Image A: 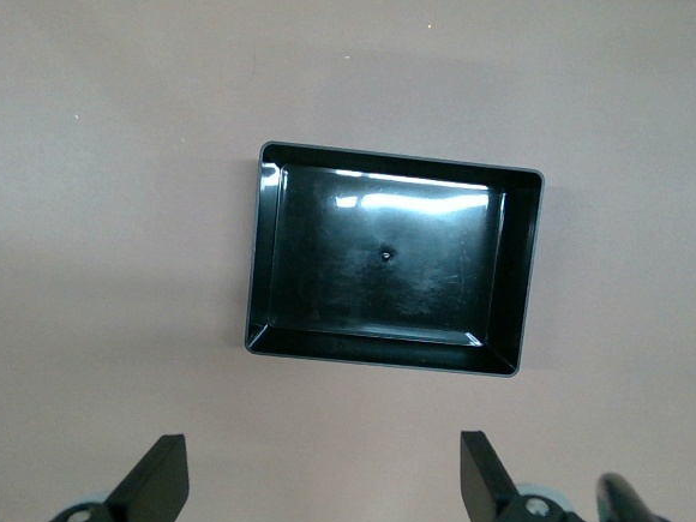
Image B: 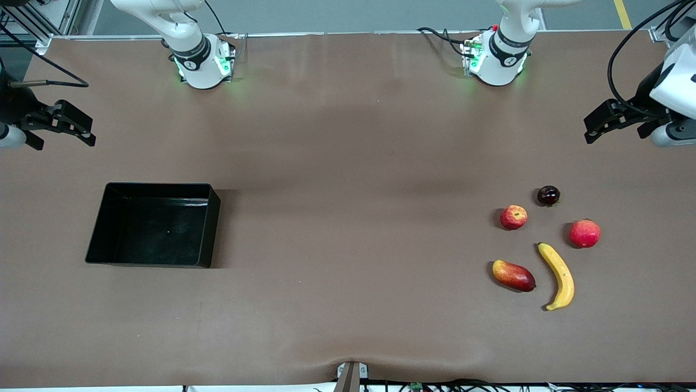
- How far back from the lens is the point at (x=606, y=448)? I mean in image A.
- about 641 millimetres
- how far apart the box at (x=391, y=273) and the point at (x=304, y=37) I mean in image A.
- about 325 millimetres
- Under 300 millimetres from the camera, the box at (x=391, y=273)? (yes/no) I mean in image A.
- no
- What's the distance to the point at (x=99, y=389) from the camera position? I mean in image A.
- about 637 millimetres
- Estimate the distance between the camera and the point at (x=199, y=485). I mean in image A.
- about 647 millimetres
